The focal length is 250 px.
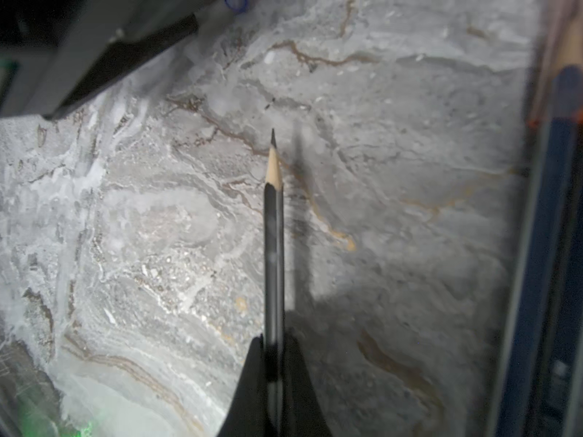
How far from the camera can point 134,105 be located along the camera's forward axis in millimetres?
134

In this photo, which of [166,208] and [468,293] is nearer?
[468,293]

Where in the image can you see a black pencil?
[274, 246]

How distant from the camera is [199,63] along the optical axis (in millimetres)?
119

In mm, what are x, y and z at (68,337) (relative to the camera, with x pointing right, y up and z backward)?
(-141, -70, -148)

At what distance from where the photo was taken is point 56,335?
15.3 cm

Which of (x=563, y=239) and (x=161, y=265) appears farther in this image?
(x=161, y=265)

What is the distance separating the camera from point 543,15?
0.074 m

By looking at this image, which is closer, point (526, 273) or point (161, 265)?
point (526, 273)

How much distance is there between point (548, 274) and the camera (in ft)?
0.235

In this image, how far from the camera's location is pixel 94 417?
0.138m

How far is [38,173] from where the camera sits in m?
0.167

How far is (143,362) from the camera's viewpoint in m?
0.125

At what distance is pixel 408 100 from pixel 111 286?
0.169 meters

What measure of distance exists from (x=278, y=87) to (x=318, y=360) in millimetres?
104

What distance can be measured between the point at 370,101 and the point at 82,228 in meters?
0.175

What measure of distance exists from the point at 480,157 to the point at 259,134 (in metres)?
0.079

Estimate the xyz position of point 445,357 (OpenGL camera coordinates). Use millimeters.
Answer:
(48, -41, -80)
